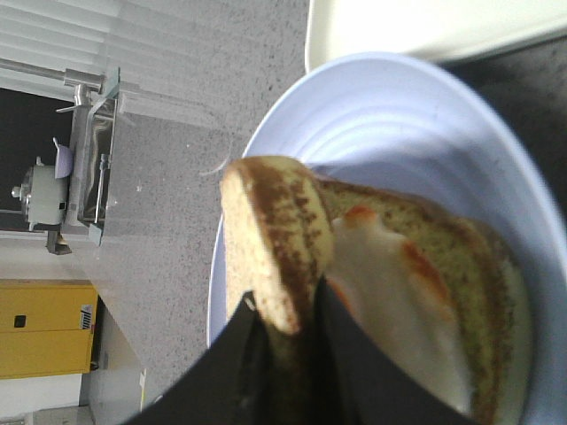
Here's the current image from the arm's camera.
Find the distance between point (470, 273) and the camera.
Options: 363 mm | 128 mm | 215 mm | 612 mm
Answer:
128 mm
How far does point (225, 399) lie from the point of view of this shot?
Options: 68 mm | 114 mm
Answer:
68 mm
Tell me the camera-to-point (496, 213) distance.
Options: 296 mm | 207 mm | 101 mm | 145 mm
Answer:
145 mm
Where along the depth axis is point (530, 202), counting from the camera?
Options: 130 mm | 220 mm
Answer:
130 mm
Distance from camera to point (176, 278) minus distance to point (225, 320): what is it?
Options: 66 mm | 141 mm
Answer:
141 mm
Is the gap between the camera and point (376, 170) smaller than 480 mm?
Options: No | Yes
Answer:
Yes
